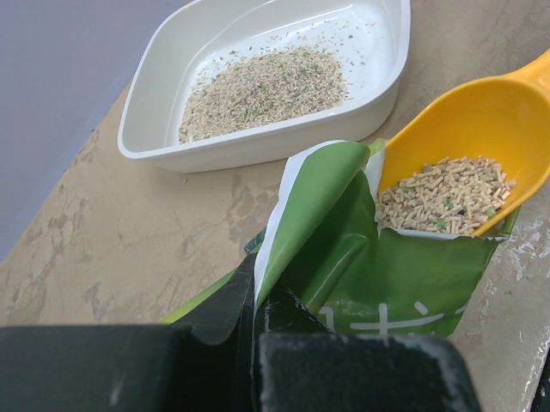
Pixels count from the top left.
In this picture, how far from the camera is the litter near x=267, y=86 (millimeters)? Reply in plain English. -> Relative to the camera, the litter near x=267, y=86 sits at a depth of 438 mm.
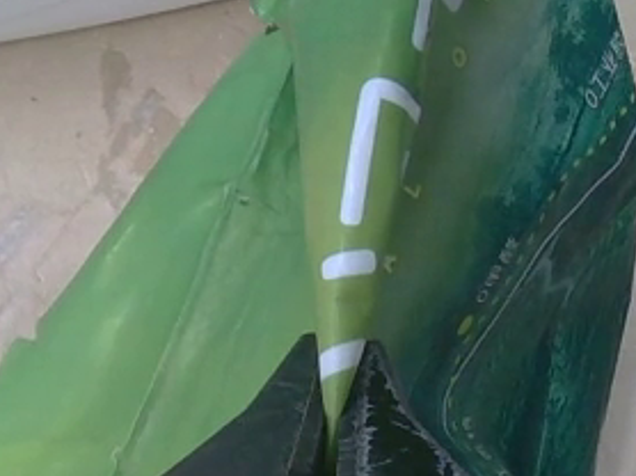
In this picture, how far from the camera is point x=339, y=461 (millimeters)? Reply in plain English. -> Relative to the camera, point x=339, y=461 sits at a depth of 95 mm.
